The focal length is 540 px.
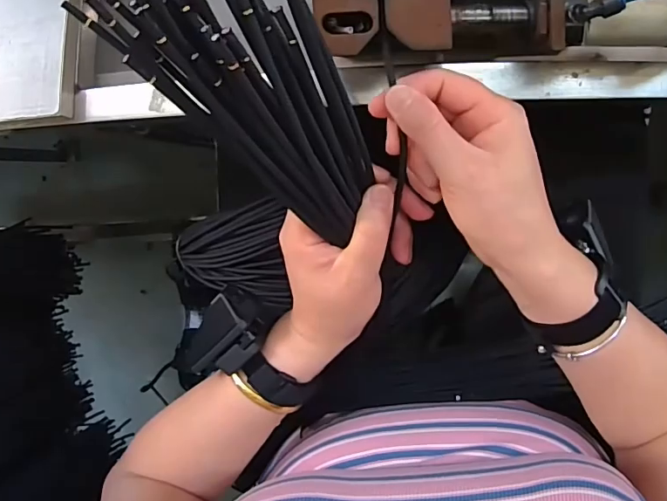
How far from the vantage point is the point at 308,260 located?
0.311 meters

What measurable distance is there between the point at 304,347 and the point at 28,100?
10.30 inches

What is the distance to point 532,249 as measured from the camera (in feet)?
0.874

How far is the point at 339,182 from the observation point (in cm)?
27.4

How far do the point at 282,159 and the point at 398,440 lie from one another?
22.7 centimetres

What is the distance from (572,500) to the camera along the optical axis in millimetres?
234

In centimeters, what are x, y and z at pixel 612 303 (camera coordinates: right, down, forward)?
(16.4, 3.7, 28.6)

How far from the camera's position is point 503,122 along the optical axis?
0.854 feet

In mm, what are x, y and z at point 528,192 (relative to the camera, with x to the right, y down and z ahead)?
(100, -28, 261)

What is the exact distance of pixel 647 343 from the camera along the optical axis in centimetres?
29.7

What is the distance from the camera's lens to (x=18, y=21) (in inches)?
12.85

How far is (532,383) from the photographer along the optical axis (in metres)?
0.456

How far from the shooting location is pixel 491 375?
18.62 inches

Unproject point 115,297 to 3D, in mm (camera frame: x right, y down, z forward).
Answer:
(-477, 117, 1110)
